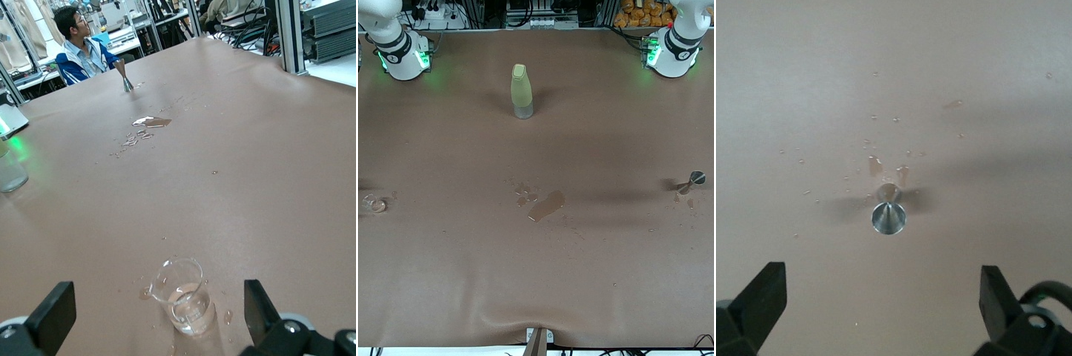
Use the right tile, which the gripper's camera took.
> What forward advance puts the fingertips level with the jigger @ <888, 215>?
Around 29.3 cm
